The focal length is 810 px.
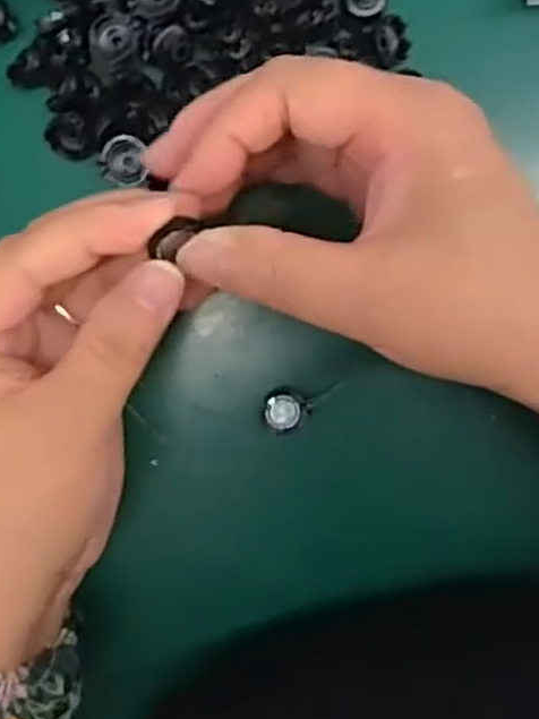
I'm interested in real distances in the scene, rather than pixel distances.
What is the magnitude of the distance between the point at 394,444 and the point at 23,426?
16.4 cm

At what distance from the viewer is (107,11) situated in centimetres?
26.7

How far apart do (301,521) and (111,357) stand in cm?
13.9

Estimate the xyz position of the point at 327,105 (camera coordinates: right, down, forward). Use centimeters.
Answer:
(1.4, -6.3, 20.1)

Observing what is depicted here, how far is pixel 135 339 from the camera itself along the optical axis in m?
0.210

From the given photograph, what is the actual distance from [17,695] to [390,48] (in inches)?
9.46

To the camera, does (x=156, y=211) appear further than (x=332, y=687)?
No

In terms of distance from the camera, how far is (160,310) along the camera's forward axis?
0.693ft

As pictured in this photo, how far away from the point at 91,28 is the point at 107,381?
0.132 meters

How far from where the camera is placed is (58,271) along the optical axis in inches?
8.14

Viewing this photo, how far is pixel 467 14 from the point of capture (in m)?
0.285

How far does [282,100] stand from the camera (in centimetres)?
20.5

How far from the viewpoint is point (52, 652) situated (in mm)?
256

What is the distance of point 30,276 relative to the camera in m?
0.207

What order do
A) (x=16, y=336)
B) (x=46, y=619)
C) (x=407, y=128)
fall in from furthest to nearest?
(x=46, y=619)
(x=16, y=336)
(x=407, y=128)

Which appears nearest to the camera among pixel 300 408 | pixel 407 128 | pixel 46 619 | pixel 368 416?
pixel 407 128

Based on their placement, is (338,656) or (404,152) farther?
(338,656)

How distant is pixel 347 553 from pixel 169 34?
20.1 cm

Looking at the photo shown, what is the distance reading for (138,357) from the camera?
0.211 meters

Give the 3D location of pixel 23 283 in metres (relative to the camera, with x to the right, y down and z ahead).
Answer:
(-0.063, -0.019, 0.207)

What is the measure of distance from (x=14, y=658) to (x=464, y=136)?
0.190m

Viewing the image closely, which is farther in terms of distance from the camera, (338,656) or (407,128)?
(338,656)

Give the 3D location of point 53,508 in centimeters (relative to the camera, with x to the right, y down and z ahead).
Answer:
(-5.6, 3.9, 20.9)
